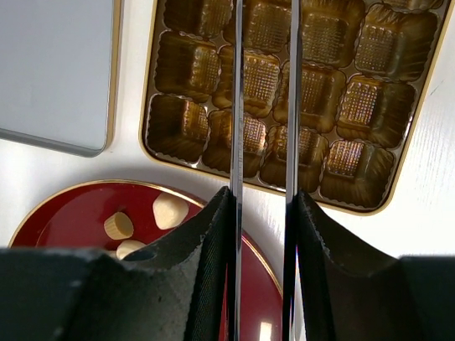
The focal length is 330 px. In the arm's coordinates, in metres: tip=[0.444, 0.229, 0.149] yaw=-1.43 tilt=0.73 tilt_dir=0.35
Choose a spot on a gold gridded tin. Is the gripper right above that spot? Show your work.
Gold gridded tin: at (374, 9)
Spot straight below the gripper: (293, 152)
Offset right in the picture ≈ 0.054 m
Offset up in the picture ≈ 0.099 m
Picture right, in the arm's axes = (cos(yaw), sin(yaw)) = (cos(-1.43), sin(-1.43)) = (0.140, -0.990)
Picture up, in the arm's axes = (-sin(yaw), cos(yaw)) = (0.990, 0.140)
Move = offset right × picture right + offset up × picture up = 0.054 × (0.140, -0.990) + 0.099 × (0.990, 0.140) = (0.106, -0.040) m
Target = tip + move = (0.444, 0.229) + (0.106, -0.040) = (0.550, 0.189) m
Length of the move = √(0.106² + (-0.040)²) = 0.113 m
Lined up (within 0.02 m)? 0.113 ≥ 0.02, so no
